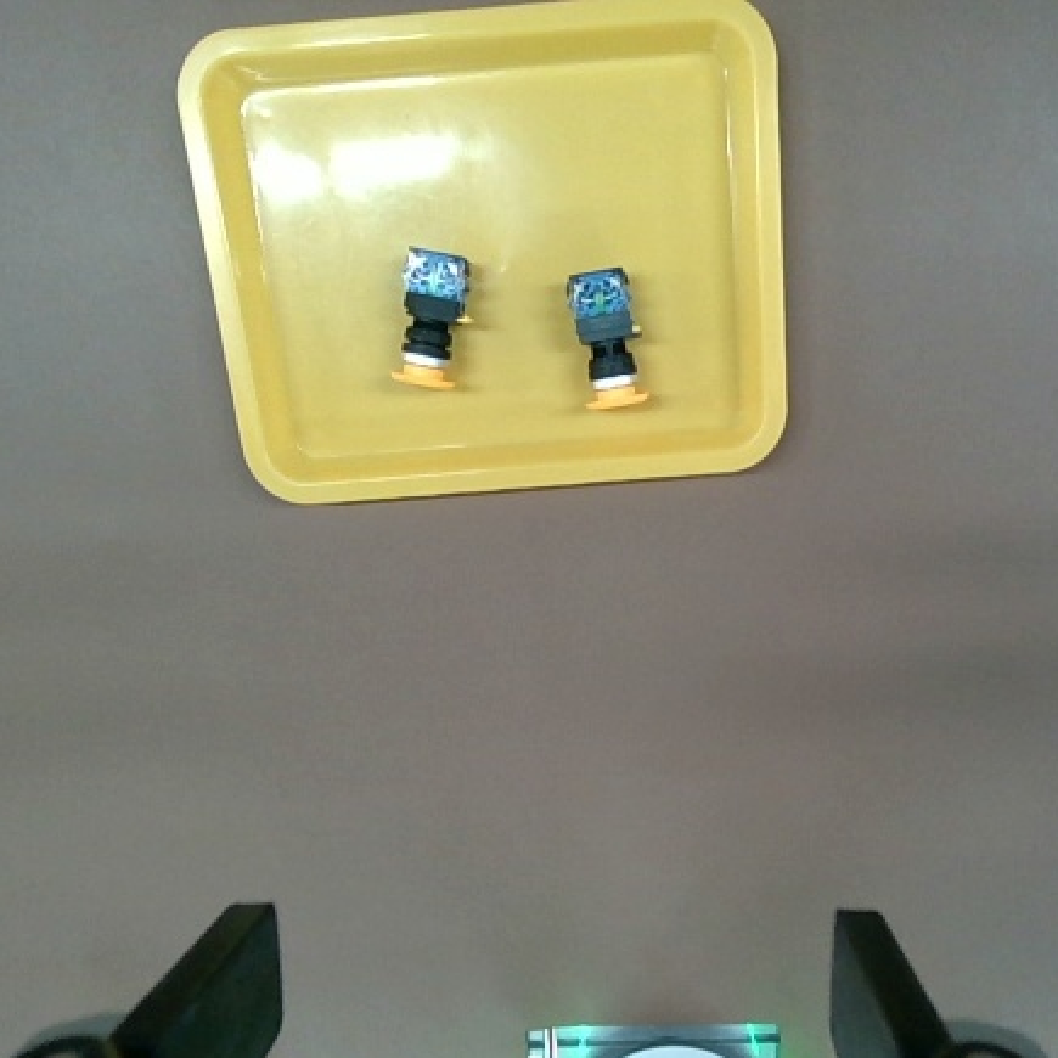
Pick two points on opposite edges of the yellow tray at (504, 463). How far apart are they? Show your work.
True size ~ 33.6 cm
Opposite edges: (210, 271), (782, 226)
Apparent size = sqrt((782 - 210)**2 + (271 - 226)**2) = 574 px
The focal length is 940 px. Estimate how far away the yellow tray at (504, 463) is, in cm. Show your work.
Depth = focal length * true size / apparent size = 940 * 33.6 / 574 = 55.0 cm
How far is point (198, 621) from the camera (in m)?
0.638
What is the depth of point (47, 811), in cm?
67.7
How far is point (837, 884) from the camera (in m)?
0.695
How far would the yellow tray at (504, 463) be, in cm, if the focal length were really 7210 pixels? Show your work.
Depth = focal length * true size / apparent size = 7210 * 33.6 / 574 = 422.0 cm
